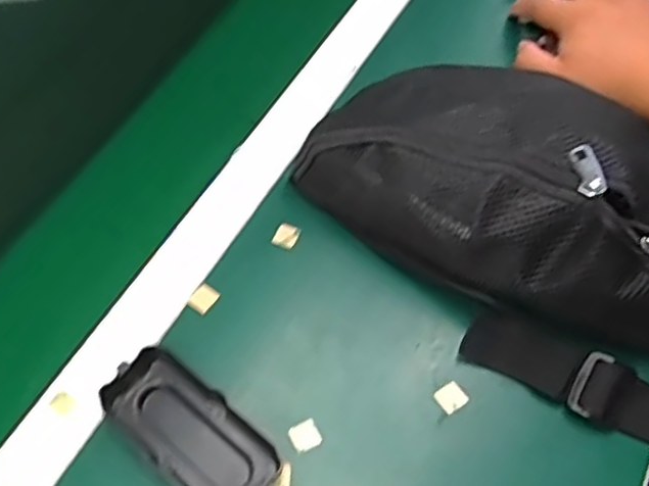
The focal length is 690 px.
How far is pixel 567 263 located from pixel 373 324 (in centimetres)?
12.9

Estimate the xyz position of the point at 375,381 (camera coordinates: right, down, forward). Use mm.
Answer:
(32, 87, 432)

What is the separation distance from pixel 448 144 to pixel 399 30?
0.235m

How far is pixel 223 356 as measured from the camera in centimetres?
43.8

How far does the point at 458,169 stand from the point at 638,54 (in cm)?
20.6

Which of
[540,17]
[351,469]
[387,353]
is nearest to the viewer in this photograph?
[351,469]

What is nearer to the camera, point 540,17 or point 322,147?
point 322,147

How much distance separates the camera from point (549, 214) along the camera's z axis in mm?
402

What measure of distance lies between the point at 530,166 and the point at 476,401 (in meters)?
0.147

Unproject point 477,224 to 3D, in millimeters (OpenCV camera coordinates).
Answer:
(93, -11, 417)

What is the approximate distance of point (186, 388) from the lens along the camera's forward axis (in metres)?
0.419

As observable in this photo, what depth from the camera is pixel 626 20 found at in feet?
1.734

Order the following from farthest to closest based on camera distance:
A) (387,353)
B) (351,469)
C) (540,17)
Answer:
(540,17) > (387,353) > (351,469)

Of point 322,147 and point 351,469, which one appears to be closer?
point 351,469

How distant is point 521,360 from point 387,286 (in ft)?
0.323

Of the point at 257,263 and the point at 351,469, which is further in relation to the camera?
the point at 257,263

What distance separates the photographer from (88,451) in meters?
0.392

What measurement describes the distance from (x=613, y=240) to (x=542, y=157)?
0.210 feet

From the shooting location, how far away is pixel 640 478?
40.3cm

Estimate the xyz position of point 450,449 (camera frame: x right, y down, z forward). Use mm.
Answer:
(75, 123, 410)

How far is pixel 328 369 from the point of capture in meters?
0.442

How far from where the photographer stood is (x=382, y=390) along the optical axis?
427 millimetres

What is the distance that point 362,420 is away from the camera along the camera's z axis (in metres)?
0.418
